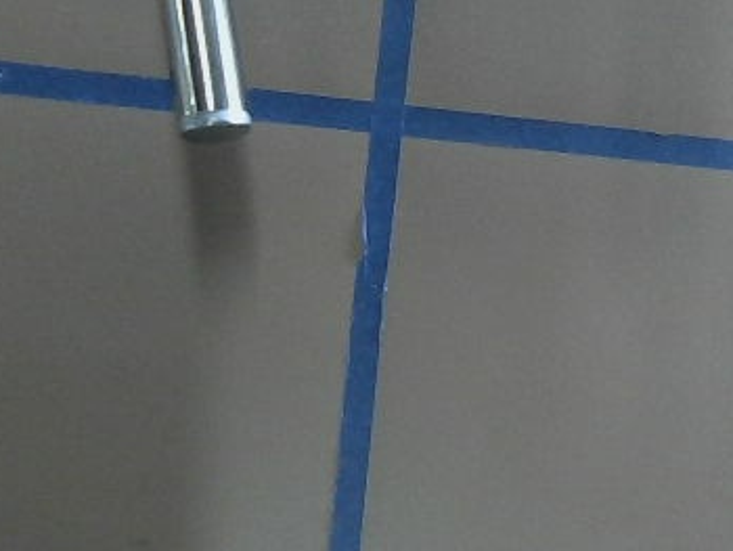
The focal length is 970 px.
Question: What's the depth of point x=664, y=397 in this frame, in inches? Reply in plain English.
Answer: Point x=664, y=397 lies at roughly 12 in from the camera.

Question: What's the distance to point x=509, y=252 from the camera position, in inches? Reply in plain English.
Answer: Looking through the camera, point x=509, y=252 is about 12 in away.

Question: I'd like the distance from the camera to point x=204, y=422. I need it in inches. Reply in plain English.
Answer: In camera coordinates, point x=204, y=422 has a depth of 12 in.

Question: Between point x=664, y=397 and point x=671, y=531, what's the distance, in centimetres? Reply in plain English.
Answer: The vector from point x=664, y=397 to point x=671, y=531 has a length of 4 cm.

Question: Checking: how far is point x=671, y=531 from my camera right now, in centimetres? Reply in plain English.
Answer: The camera sees point x=671, y=531 at a depth of 31 cm.

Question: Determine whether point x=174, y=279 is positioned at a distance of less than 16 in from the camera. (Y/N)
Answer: Y

